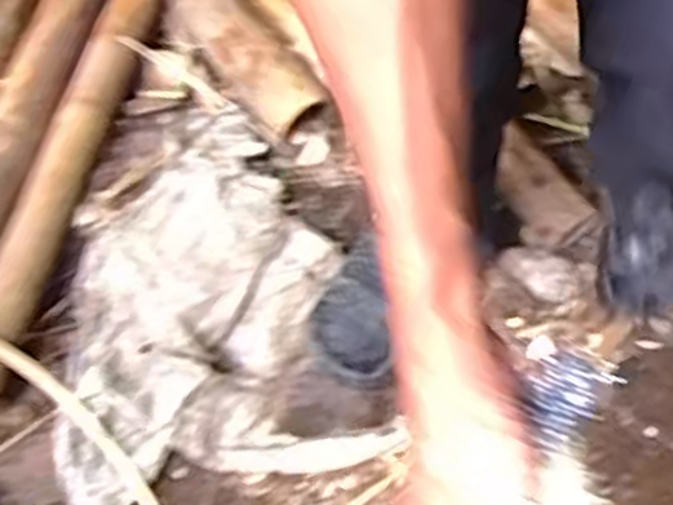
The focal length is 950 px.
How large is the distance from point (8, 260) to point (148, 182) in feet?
0.576

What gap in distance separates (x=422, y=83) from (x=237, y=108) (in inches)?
30.86

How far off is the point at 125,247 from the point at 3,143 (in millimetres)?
186

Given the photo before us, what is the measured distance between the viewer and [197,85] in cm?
113.6

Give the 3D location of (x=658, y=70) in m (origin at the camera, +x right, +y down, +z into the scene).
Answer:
(0.182, -0.104, 0.544)

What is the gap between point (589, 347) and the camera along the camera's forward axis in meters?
1.016

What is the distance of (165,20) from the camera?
114.5cm

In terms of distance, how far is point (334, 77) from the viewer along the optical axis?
0.359 metres

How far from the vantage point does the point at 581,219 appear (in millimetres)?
1054

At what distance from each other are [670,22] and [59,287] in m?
0.637

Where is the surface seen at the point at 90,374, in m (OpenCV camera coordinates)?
(-0.233, 0.115, 0.881)

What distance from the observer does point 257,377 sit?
958mm

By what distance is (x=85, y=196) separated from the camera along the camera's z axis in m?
0.994

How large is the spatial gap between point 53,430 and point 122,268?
0.562ft

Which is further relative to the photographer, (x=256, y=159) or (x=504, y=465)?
(x=256, y=159)

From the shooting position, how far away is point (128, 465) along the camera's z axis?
0.883 metres

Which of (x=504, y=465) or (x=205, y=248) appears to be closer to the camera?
(x=504, y=465)

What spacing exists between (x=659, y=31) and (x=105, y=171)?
64.4cm

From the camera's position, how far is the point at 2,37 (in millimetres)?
1066

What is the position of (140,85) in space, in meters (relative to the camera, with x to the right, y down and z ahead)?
(-0.232, -0.197, 1.103)
